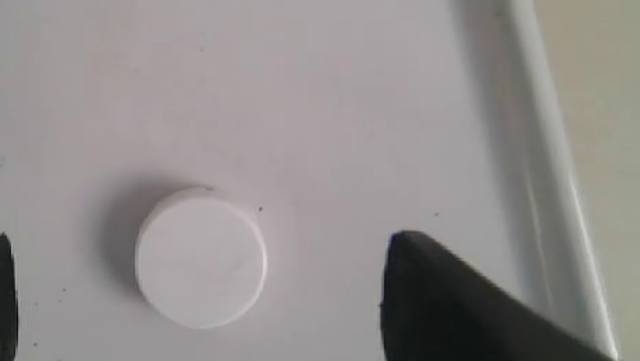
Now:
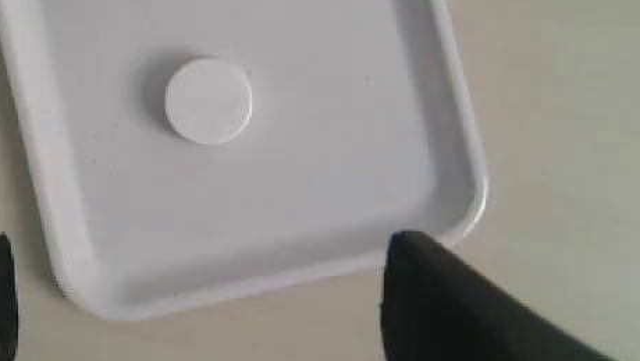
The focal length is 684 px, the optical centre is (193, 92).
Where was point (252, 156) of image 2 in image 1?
[269, 336]
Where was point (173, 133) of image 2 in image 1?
[148, 306]
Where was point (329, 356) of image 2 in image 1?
out of view
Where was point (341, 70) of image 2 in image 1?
[401, 205]
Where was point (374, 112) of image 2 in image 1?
hidden
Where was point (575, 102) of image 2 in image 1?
out of view
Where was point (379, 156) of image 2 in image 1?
hidden
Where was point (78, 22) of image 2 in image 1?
[5, 139]
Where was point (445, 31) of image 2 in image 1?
[563, 148]
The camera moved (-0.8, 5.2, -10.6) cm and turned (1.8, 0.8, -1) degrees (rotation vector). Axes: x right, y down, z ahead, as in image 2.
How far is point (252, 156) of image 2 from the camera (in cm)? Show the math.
In image 1: (269, 336)
Lens distortion: small
With the camera's turn undone = (269, 336) rotated by (-1.8, -0.8, 1) degrees = (256, 361)
Shift in y = 361 - 156 = 205 px
Pixels from centre = 361 - 92 = 269 px
Depth = (focal length * move down - pixels from centre * move ahead) / shift = (684 * 5.2 - 269 * (-10.6)) / 205 = (3556.8 - (-2851.4)) / 205 = 6408.2 / 205 = 31.3 cm
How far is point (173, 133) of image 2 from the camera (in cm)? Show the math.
In image 1: (148, 306)
Lens distortion: small
With the camera's turn undone = (148, 306) rotated by (-1.8, -0.8, 1) degrees = (134, 329)
Shift in y = 329 - 133 = 196 px
Pixels from centre = 329 - 92 = 237 px
Depth = (focal length * move down - pixels from centre * move ahead) / shift = (684 * 5.2 - 237 * (-10.6)) / 196 = (3556.8 - (-2512.2)) / 196 = 6069 / 196 = 31.0 cm
